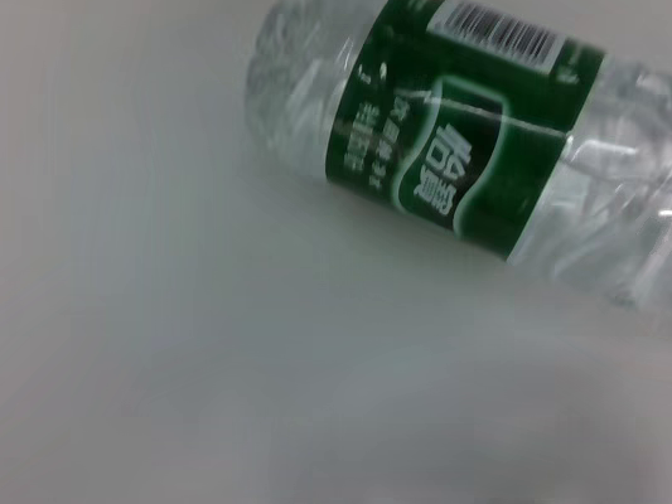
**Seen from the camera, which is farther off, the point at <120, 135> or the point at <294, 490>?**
the point at <120, 135>

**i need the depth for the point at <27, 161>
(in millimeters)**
roughly 248 mm

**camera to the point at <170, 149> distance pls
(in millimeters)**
roughly 246 mm

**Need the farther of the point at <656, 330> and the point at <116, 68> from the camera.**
the point at <116, 68>

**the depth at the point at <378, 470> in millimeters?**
roughly 214 mm

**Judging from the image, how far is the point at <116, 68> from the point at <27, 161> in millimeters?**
roughly 43 mm

